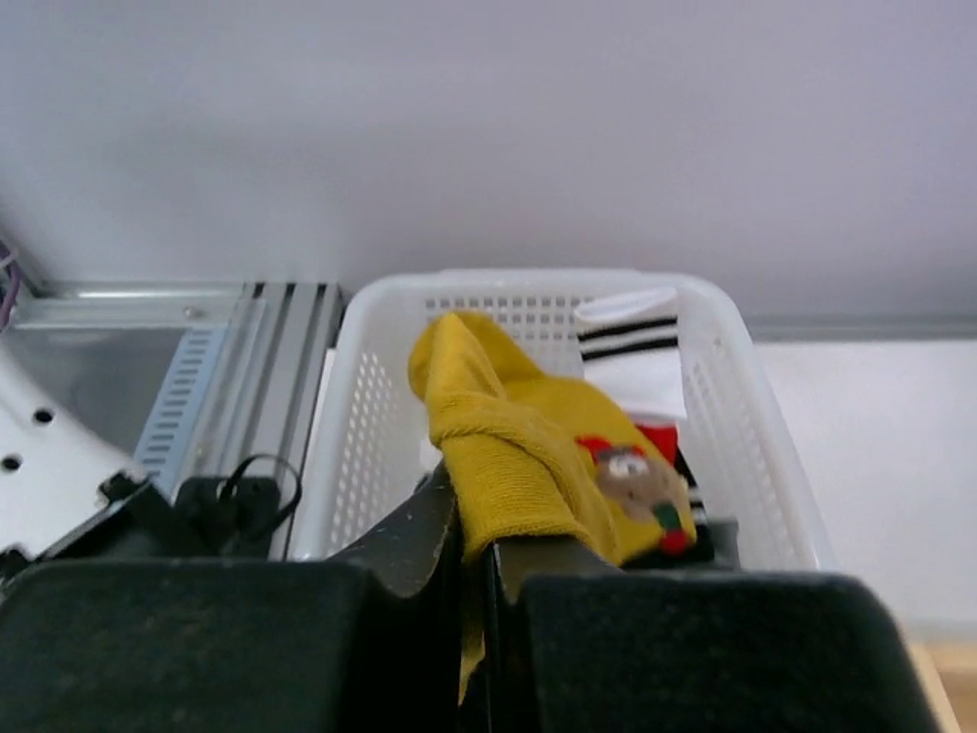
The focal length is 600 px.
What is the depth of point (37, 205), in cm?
49.2
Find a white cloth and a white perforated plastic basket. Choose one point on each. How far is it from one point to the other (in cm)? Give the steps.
White cloth: at (629, 329), depth ≈ 43.3 cm
White perforated plastic basket: at (371, 423), depth ≈ 38.8 cm
Offset in the image plane ≈ 18.9 cm
Depth offset = 43.3 - 38.8 = 4.5 cm
Total distance = √(offset in the image plane² + depth offset²) = √(18.9² + 4.5²) = 19.4 cm
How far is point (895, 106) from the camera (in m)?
0.43
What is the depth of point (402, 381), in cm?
44.3
